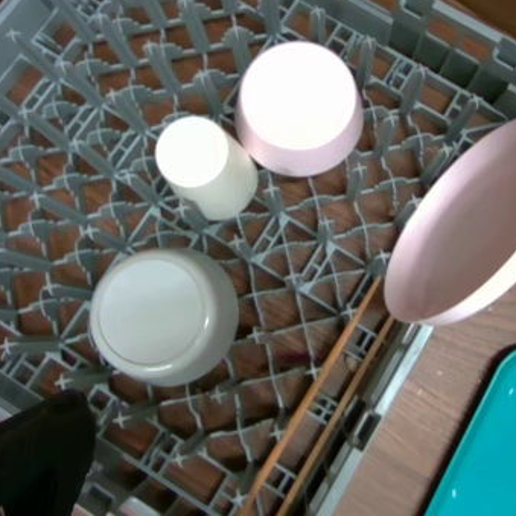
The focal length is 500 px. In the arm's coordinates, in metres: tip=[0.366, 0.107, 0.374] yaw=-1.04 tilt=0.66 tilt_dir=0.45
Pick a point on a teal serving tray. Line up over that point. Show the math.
Teal serving tray: pixel (504, 478)
Spot straight below the gripper: (304, 358)
Gap right in the image ≈ 0.186 m
Gap up in the image ≈ -0.107 m
Image right, in the arm's axes = (cos(yaw), sin(yaw)) = (cos(-1.04), sin(-1.04)) = (0.506, -0.862)
Image up, in the arm's axes = (-sin(yaw), cos(yaw)) = (0.862, 0.506)
Move = gap right * image right + gap up * image up = 0.186 * (0.506, -0.862) + (-0.107) * (0.862, 0.506) = (0.002, -0.214) m
Target = tip + move = (0.366, 0.107) + (0.002, -0.214) = (0.368, -0.107) m
Distance to move = sqrt(0.002^2 + (-0.214)^2) = 0.214 m
Lined up before moving (within 0.02 m)? 0.214 >= 0.02, so no
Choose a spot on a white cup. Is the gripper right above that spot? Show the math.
White cup: pixel (166, 303)
Spot straight below the gripper: (304, 358)
Gap right in the image ≈ -0.107 m
Gap up in the image ≈ 0.043 m
Image right, in the arm's axes = (cos(yaw), sin(yaw)) = (cos(-1.04), sin(-1.04)) = (0.506, -0.862)
Image up, in the arm's axes = (-sin(yaw), cos(yaw)) = (0.862, 0.506)
Move = gap right * image right + gap up * image up = -0.107 * (0.506, -0.862) + 0.043 * (0.862, 0.506) = (-0.017, 0.114) m
Target = tip + move = (0.366, 0.107) + (-0.017, 0.114) = (0.349, 0.221) m
Distance to move = sqrt((-0.017)^2 + 0.114^2) = 0.115 m
Lined up (within 0.02 m)? 0.115 >= 0.02, so no
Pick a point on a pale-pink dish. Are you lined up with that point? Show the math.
Pale-pink dish: pixel (480, 229)
Spot straight below the gripper: (304, 358)
Gap right in the image ≈ 0.135 m
Gap up in the image ≈ 0.104 m
Image right, in the arm's axes = (cos(yaw), sin(yaw)) = (cos(-1.04), sin(-1.04)) = (0.506, -0.862)
Image up, in the arm's axes = (-sin(yaw), cos(yaw)) = (0.862, 0.506)
Move = gap right * image right + gap up * image up = 0.135 * (0.506, -0.862) + 0.104 * (0.862, 0.506) = (0.158, -0.064) m
Target = tip + move = (0.366, 0.107) + (0.158, -0.064) = (0.524, 0.043) m
Distance to move = sqrt(0.158^2 + (-0.064)^2) = 0.170 m
Lined up (within 0.02 m)? 0.170 >= 0.02, so no
